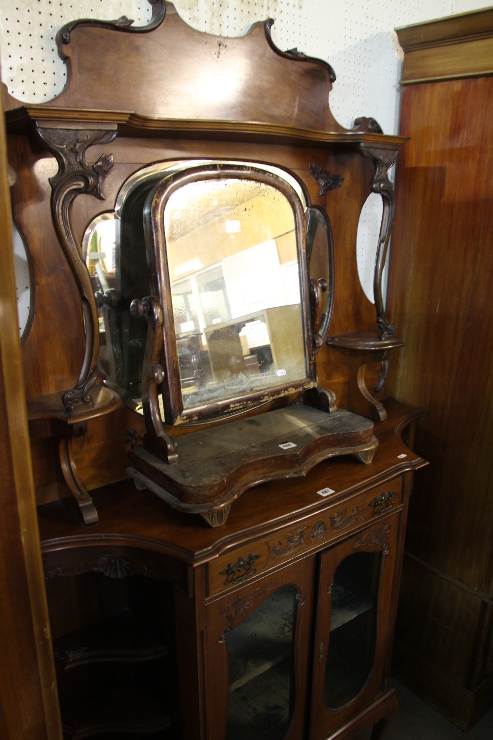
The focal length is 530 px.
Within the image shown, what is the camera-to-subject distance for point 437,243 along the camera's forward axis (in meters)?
1.98

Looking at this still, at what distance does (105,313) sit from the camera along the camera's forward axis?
1.44 m

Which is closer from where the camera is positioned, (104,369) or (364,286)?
(104,369)

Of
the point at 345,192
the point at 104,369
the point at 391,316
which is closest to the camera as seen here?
the point at 104,369

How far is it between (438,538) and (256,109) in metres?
1.72

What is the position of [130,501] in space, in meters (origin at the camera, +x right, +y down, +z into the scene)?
(-0.31, 0.35, 1.43)

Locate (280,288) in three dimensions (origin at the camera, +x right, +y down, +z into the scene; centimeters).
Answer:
(10, -25, 161)

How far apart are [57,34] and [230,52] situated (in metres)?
0.49

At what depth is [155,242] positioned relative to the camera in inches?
52.7

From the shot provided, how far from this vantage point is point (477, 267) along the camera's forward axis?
1.87 meters

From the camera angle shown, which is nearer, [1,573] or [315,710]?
[1,573]

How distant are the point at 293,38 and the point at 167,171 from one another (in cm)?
65

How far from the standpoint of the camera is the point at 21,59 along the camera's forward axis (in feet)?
4.04

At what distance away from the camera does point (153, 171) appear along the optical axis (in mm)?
1437

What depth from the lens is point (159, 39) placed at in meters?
1.38

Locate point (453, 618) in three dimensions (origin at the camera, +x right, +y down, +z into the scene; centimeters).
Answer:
(81, 98, 210)

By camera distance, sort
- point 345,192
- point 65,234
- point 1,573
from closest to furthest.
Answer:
point 1,573 < point 65,234 < point 345,192

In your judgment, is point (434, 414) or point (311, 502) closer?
point (311, 502)

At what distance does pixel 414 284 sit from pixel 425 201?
0.31 m

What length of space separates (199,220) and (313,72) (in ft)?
2.28

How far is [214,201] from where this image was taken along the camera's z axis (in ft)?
4.73

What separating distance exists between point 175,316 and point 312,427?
0.53 metres

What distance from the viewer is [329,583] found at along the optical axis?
5.00 feet
